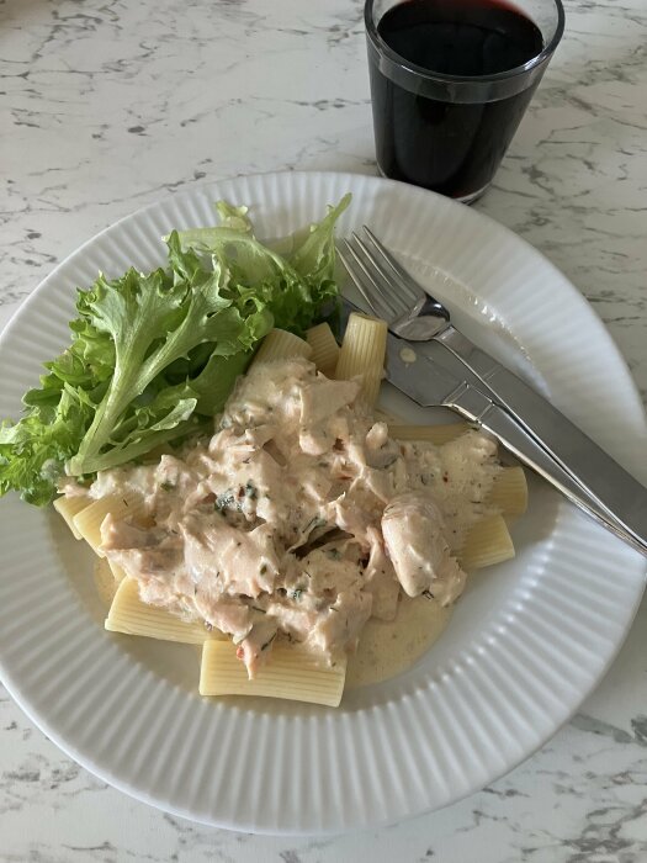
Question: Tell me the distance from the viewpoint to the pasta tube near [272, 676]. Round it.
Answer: 0.42 meters

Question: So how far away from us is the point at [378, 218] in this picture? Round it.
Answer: 0.51 meters

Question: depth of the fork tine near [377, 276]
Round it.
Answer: 0.50 meters

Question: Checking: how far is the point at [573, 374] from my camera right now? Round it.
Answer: 0.47 meters

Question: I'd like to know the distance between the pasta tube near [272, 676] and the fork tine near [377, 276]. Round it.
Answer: 0.18 meters

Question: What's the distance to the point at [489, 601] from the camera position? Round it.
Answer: 0.44 meters

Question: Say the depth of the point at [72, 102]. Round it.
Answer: 0.60 meters

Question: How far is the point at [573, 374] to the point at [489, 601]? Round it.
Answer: 0.10 meters

